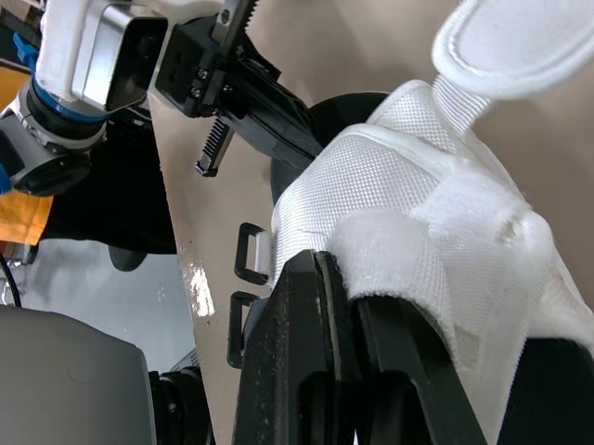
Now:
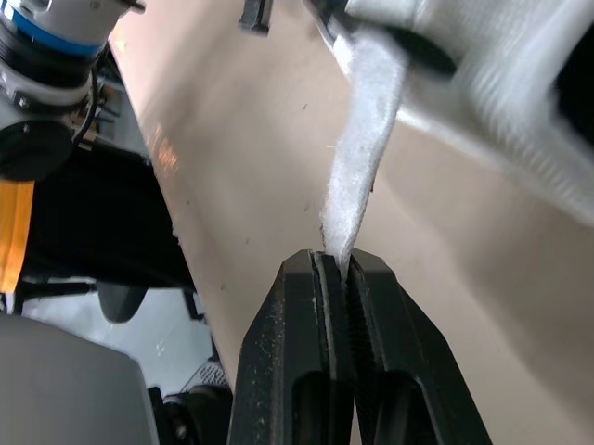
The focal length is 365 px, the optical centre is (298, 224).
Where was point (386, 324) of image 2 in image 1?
on the gripper
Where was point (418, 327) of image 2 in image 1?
on the gripper
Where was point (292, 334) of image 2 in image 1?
on the gripper
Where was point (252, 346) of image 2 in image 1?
on the gripper
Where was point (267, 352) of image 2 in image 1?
on the gripper
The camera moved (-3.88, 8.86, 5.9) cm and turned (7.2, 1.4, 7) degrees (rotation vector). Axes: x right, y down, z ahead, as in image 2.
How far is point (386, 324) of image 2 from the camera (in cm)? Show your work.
Same point in image 1: it moves with the camera, so can't triangulate
Estimated depth ≈ 6.3 cm
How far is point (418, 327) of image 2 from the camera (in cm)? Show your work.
Same point in image 1: it moves with the camera, so can't triangulate
Estimated depth ≈ 6.5 cm
